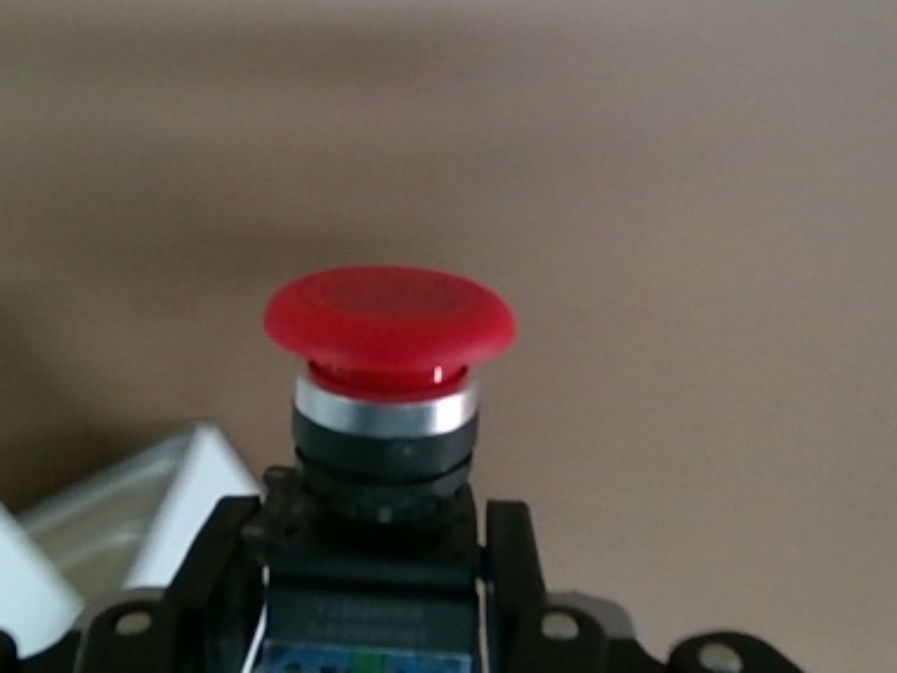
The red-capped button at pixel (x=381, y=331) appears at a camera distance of 13.9cm.
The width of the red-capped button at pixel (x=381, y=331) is 3.9cm.
